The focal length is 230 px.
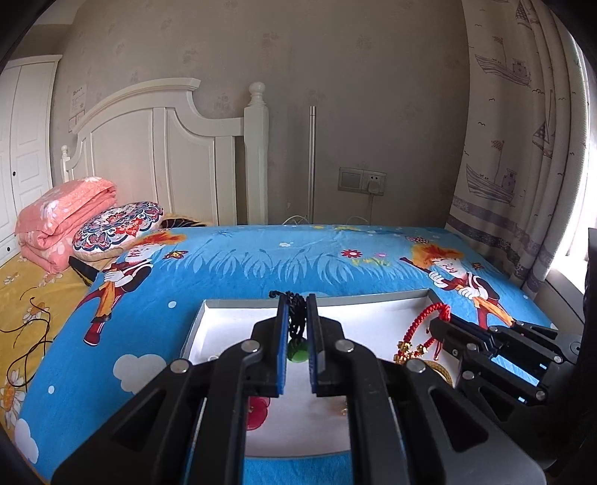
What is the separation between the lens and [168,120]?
744mm

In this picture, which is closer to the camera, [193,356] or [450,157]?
[193,356]

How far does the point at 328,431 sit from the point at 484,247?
610 millimetres

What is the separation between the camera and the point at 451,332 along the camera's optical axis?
0.425ft

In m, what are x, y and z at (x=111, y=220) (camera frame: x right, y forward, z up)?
(-0.661, 0.618, 0.090)

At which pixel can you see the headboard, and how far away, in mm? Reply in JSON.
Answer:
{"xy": [161, 157], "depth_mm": 816}

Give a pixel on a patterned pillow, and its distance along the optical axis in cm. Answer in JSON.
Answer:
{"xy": [118, 226], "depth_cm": 55.1}

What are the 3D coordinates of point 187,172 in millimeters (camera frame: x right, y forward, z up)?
(-452, 835, 298)

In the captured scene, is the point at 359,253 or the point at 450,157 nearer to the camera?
the point at 359,253

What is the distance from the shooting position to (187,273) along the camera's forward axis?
349 millimetres

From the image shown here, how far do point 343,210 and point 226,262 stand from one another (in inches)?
23.11

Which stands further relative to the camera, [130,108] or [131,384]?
[130,108]

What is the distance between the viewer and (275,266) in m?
0.383

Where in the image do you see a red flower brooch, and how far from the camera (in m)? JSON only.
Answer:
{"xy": [258, 412], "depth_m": 0.144}

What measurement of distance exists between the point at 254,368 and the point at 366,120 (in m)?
0.849

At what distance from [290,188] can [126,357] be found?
770 millimetres

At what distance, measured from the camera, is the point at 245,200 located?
2.853 feet

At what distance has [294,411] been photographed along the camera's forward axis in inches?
6.39

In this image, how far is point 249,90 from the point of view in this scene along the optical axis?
67.6cm

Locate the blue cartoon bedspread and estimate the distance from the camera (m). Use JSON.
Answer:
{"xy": [261, 257], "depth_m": 0.406}

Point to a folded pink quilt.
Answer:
(63, 224)

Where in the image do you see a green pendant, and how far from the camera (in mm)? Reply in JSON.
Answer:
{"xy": [297, 353], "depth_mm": 112}

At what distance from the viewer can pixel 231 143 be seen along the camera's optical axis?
0.765 m
